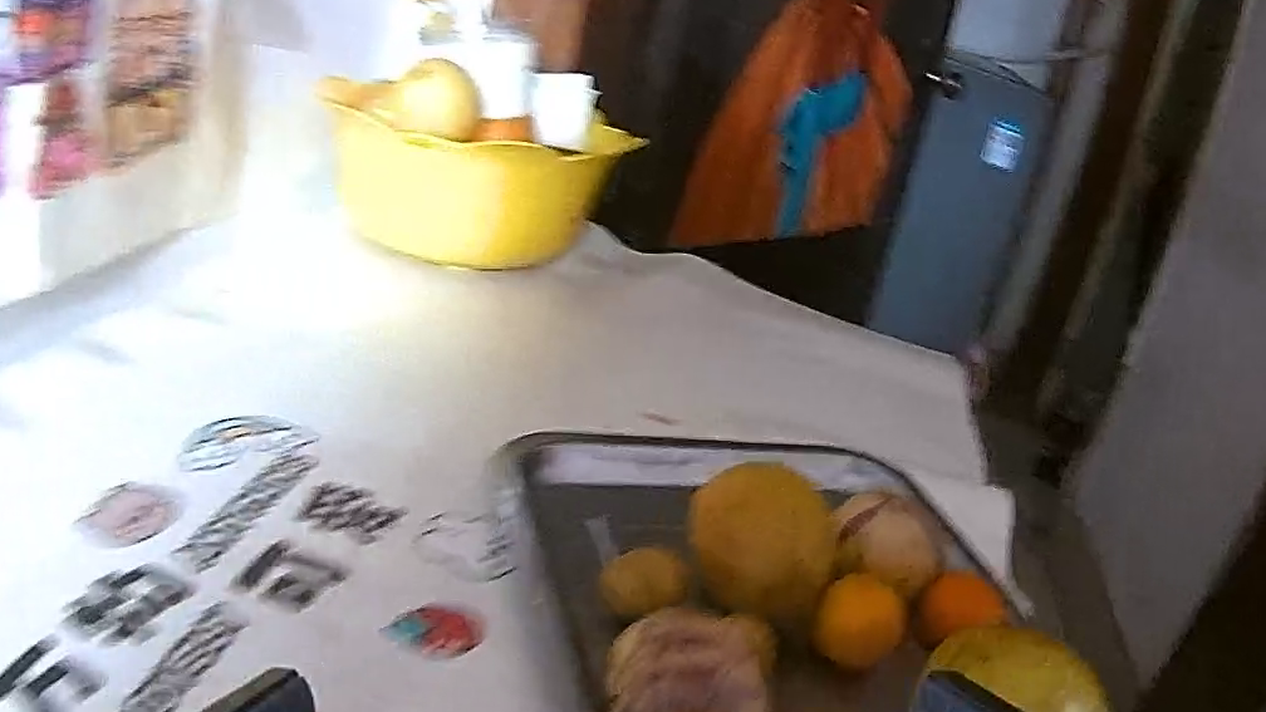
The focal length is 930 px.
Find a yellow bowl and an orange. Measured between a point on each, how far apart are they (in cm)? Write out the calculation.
Yellow bowl: at (417, 196), depth ≈ 54.7 cm
Orange: at (857, 627), depth ≈ 31.7 cm
Difference in the image plane ≈ 30.0 cm
Depth difference = 54.7 - 31.7 = 23.0 cm
Total distance = sqrt(difference in the image plane^2 + depth difference^2) = sqrt(30.0^2 + 23.0^2) = 37.8 cm
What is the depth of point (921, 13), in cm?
129.0
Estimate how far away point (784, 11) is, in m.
0.997
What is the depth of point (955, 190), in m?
1.857
